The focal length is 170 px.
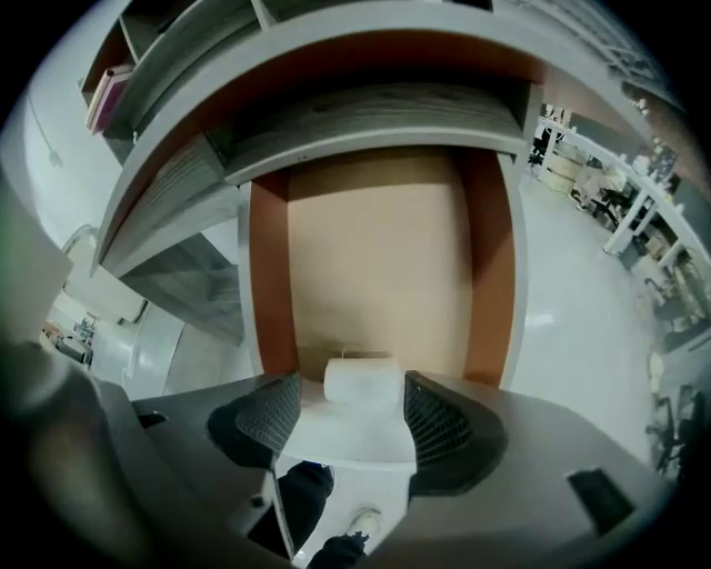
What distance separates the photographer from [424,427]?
0.197 ft

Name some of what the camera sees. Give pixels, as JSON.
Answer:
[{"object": "desk drawer", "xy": [378, 256]}]

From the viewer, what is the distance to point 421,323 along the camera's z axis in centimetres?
14.0

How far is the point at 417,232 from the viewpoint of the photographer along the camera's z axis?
133 mm

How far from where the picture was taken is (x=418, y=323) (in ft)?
0.459
